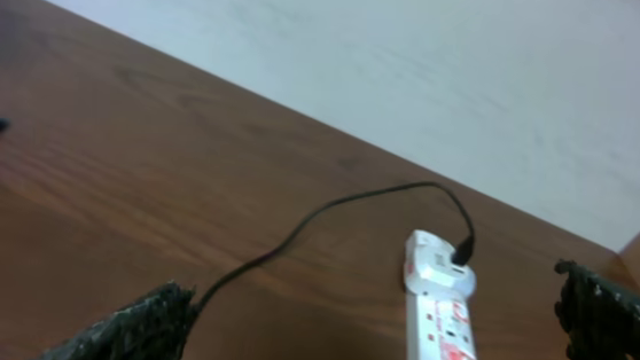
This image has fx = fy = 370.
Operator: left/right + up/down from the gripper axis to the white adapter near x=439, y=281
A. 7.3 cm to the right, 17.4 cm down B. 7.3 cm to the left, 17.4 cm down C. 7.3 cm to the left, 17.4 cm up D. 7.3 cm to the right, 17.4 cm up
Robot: A. 7.3 cm to the right, 17.4 cm down
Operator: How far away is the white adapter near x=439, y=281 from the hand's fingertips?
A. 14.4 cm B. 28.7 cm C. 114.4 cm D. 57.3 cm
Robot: B. 28.7 cm
